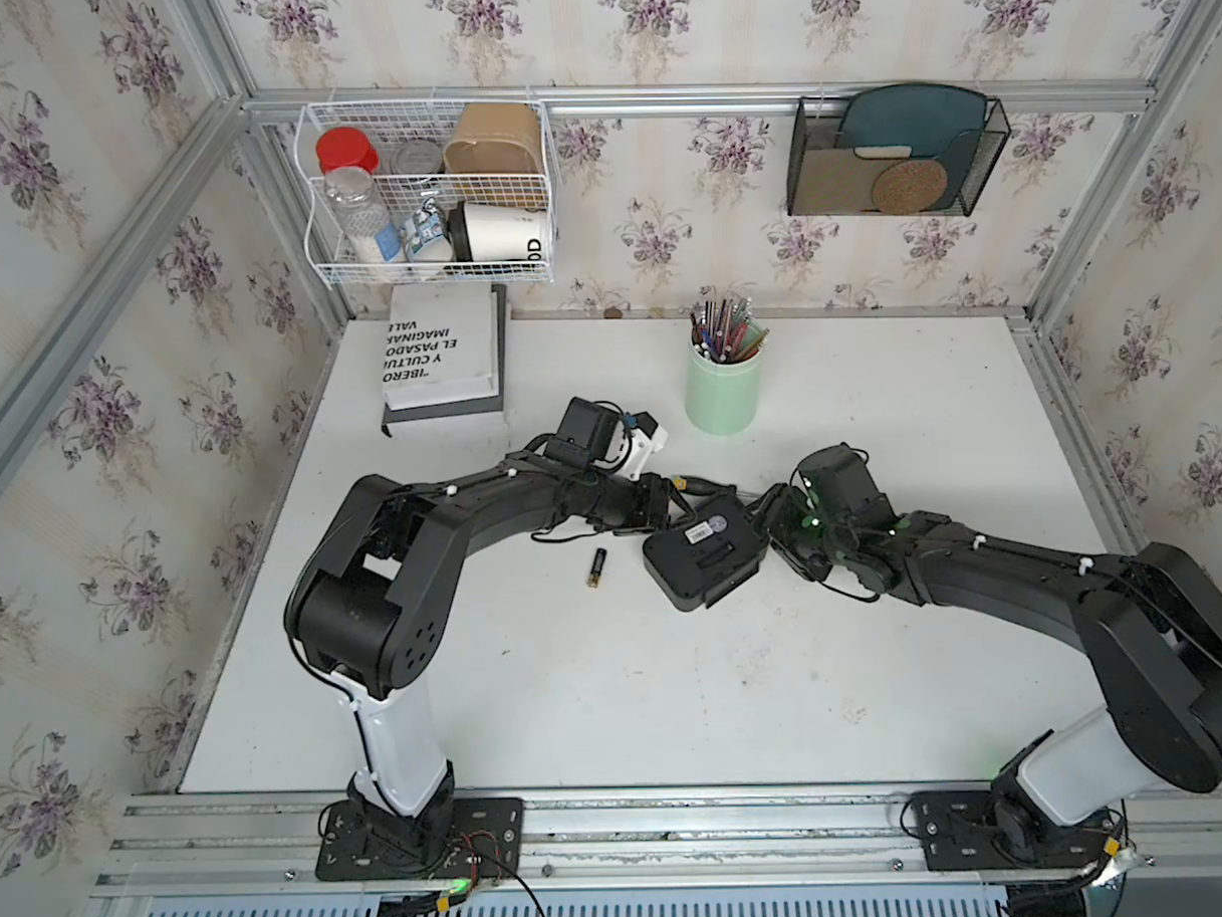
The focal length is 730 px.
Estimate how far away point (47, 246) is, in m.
0.692
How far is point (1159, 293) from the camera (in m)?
1.002
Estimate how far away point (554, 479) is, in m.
0.698
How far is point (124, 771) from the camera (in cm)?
74.6
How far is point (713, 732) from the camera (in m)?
0.825
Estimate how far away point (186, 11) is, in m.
0.853
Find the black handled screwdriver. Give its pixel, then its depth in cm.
(695, 484), 99.8 cm
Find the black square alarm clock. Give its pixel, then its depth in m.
(697, 561), 0.910 m
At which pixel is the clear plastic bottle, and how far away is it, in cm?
(357, 206), 87.4 cm
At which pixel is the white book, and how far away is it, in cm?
(442, 346), 107.4 cm
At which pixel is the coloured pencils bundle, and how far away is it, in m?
(723, 331), 1.016 m
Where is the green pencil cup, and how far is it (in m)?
(724, 397), 1.065 m
